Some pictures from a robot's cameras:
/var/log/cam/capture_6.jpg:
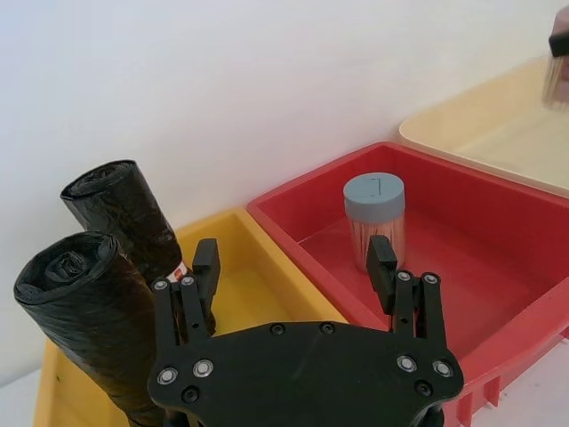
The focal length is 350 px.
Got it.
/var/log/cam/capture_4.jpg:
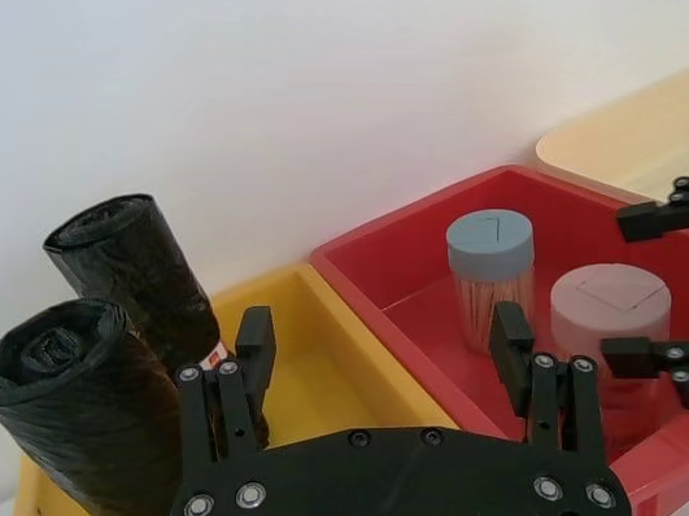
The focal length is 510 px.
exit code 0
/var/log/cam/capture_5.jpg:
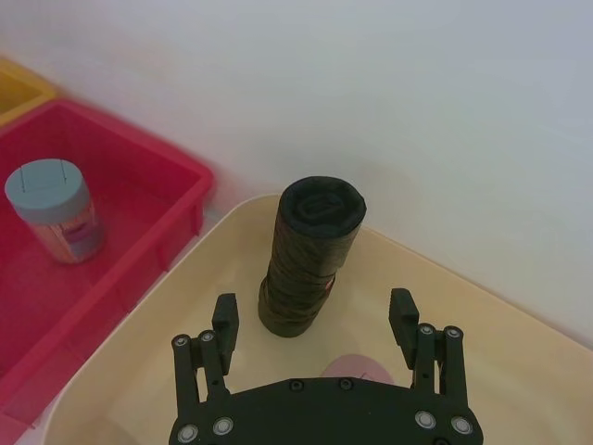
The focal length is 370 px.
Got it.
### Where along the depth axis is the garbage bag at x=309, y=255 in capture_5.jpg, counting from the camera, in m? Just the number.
0.205

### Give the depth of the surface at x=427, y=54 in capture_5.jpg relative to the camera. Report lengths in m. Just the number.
0.185

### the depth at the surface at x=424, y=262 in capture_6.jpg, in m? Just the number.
0.330

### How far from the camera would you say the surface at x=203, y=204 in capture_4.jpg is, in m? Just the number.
0.321

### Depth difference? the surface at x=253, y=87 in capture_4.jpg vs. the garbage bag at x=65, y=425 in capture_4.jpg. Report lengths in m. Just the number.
0.163

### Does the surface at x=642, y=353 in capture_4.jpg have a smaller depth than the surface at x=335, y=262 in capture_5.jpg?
yes

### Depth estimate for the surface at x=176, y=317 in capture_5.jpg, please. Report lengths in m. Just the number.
0.274

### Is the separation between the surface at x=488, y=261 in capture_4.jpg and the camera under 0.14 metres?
no

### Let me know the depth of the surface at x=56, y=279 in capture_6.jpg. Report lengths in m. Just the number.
0.148

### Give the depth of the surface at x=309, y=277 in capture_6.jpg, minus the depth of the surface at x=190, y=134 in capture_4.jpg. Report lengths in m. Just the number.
-0.052

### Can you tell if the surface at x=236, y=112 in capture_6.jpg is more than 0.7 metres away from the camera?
no

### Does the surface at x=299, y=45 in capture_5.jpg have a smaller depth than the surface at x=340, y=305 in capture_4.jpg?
yes

